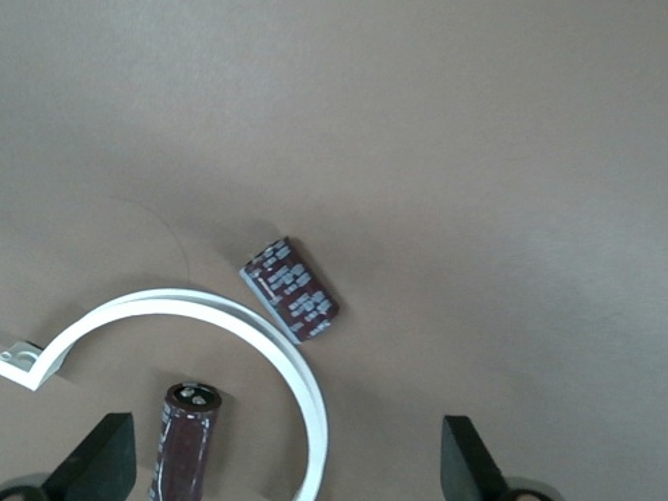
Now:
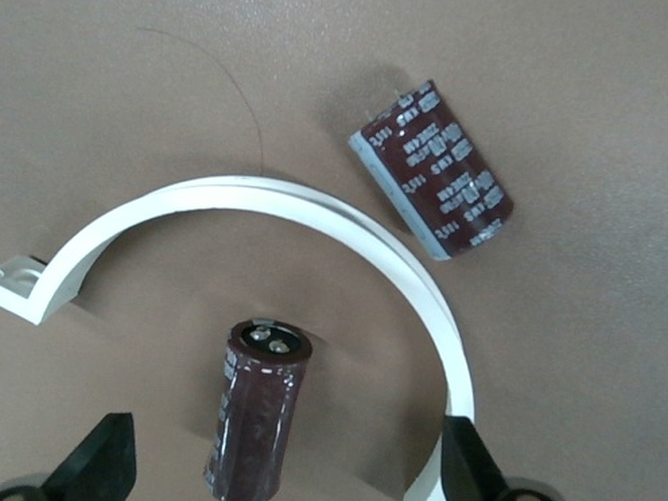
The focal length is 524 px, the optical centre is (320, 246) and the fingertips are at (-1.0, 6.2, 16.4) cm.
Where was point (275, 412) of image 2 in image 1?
[197, 446]
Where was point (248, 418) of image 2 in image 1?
[178, 450]
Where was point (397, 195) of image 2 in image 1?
[268, 305]
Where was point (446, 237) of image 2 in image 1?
[297, 330]
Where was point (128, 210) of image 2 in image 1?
[101, 312]
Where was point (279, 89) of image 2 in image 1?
[199, 234]
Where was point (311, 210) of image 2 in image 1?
[219, 315]
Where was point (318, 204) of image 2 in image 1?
[223, 310]
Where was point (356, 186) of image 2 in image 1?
[246, 295]
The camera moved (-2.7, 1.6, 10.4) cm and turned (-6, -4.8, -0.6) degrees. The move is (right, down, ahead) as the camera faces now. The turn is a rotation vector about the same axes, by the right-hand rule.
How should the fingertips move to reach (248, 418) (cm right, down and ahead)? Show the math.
Same point in image 1: (178, 450)
Lens distortion: small
Corrected for the turn = (178, 450) rotated by (6, 4.8, 0.6) degrees = (226, 385)
Disparity in y = 385 - 418 = -33 px
Pixels from centre = 385 - 246 = 139 px
Depth = (focal length * move down - pixels from centre * move ahead) / disparity = (524 * 1.6 - 139 * 10.4) / (-33) = (838.4 - 1445.6) / (-33) = -607.2 / (-33) = 18.4 cm
Right of the camera = (x - centre x) * depth / focal length = (248 - 320) * 18.4 / 524 = -2.5 cm
Down from the camera = (y - centre y) * depth / focal length = (418 - 246) * 18.4 / 524 = 6.0 cm
From the fingertips = (right, down, depth) - fingertips = (-2.5, 6.0, 18.4) - (-1.0, 6.2, 16.4) = (-1.5, -0.2, 2.0) cm
Would closing now pinch that exact spot? no
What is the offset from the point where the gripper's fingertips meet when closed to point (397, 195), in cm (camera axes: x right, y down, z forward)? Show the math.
Same point in image 1: (268, 305)
Lens distortion: small
Corrected for the turn = (268, 305) rotated by (6, 4.8, 0.6) degrees = (312, 249)
Disparity in x = 312 - 397 = -85 px
Pixels from centre = 312 - 320 = -8 px
Depth = (focal length * move right - pixels from centre * move ahead) / disparity = (524 * (-2.7) - (-8) * 10.4) / (-85) = (-1414.8 - (-83.2)) / (-85) = -1331.6 / (-85) = 15.7 cm
Right of the camera = (x - centre x) * depth / focal length = (397 - 320) * 15.7 / 524 = 2.3 cm
Down from the camera = (y - centre y) * depth / focal length = (195 - 246) * 15.7 / 524 = -1.5 cm
From the fingertips = (right, down, depth) - fingertips = (2.3, -1.5, 15.7) - (-1.0, 6.2, 16.4) = (3.3, -7.7, -0.7) cm
Would closing now pinch that exact spot? no
